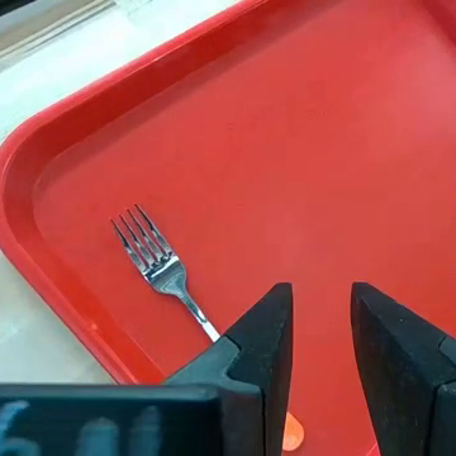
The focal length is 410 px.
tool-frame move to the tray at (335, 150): right by 2.8 centimeters; up by 0.1 centimeters; forward by 25.8 centimeters
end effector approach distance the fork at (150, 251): 16.5 centimeters
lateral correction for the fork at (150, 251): left
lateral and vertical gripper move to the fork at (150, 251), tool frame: left by 10.7 centimeters; down by 5.5 centimeters
